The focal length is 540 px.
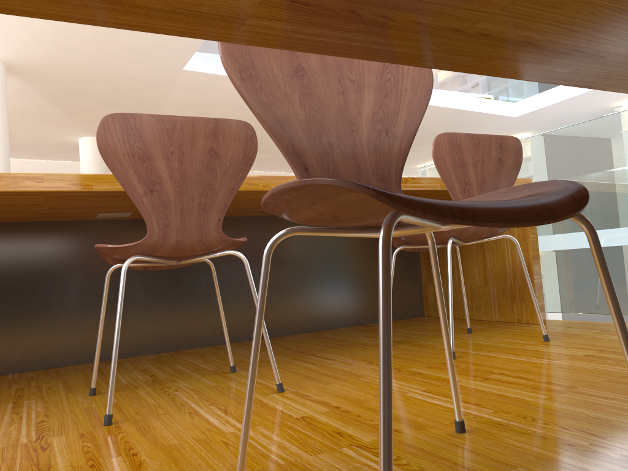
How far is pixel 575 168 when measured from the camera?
2204 millimetres

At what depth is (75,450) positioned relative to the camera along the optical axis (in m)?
1.01

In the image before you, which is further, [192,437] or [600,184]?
[600,184]

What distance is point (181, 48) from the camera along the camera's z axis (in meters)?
5.86

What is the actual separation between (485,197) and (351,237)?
1.87m

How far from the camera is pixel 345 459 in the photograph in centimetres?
86

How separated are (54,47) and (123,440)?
5.50m

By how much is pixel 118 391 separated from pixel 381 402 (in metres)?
1.24

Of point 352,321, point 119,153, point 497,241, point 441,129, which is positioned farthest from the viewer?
point 441,129

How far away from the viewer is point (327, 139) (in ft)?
2.76

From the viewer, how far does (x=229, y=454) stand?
0.92 meters

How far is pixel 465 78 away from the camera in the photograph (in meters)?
11.2

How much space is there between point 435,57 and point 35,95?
23.3 ft

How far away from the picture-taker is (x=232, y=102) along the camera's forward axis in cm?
754

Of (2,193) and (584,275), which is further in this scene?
(584,275)

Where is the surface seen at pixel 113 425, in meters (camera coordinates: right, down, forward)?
(-0.43, 0.41, 1.17)

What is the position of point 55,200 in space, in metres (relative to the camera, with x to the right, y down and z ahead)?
(-0.75, -0.10, 1.59)

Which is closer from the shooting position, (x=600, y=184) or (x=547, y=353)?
(x=547, y=353)

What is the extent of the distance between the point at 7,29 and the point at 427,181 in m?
4.82

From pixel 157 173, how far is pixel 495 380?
947mm

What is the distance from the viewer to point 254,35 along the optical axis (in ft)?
1.90

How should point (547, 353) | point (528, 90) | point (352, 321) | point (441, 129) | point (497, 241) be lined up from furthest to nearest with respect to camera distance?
1. point (441, 129)
2. point (528, 90)
3. point (352, 321)
4. point (497, 241)
5. point (547, 353)

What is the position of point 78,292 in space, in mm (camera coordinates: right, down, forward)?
(-914, 220, 2109)
